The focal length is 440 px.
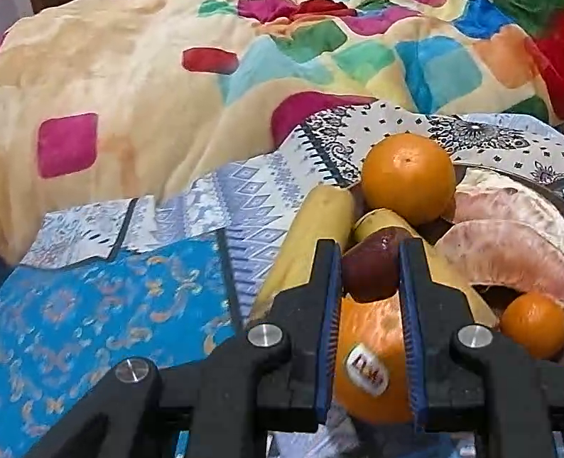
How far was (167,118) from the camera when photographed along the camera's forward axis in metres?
0.504

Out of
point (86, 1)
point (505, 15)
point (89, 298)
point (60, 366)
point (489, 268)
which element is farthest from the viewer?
point (86, 1)

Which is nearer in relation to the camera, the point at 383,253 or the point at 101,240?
the point at 383,253

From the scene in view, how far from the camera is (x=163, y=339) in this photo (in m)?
0.266

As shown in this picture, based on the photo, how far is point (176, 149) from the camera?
49.0 centimetres

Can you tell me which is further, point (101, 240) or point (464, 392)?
point (101, 240)

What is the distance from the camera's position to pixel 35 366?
10.10 inches

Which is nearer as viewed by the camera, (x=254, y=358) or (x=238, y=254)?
(x=254, y=358)

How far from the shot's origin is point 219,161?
1.520 feet

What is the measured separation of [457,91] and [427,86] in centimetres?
4.1

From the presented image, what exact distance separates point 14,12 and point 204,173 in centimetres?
252.2

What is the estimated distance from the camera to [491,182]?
28.1cm

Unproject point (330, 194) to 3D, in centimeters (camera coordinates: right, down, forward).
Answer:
(2.9, -2.1, 26.2)

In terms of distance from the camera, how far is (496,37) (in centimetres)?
55.3

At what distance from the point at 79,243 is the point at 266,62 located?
0.314 m

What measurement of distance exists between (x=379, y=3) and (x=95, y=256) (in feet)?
2.723

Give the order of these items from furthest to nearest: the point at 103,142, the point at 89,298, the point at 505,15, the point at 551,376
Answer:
1. the point at 505,15
2. the point at 103,142
3. the point at 89,298
4. the point at 551,376

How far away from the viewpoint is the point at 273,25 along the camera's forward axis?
2.476 ft

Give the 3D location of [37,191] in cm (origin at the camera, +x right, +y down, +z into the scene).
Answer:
(-31.2, -3.0, 49.0)

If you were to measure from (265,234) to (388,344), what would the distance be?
17.2 centimetres

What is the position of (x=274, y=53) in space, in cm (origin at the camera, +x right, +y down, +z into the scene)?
(-1.5, -23.0, 54.7)

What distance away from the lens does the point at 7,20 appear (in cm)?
197.7

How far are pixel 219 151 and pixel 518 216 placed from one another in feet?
1.038
